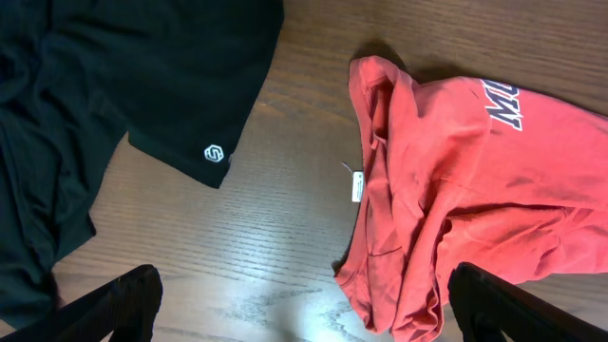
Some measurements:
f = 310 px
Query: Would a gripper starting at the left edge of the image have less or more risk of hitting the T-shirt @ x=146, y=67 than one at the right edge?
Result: more
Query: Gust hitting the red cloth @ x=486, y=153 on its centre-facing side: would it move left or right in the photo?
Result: right
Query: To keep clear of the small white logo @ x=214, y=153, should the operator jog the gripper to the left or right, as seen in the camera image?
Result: right
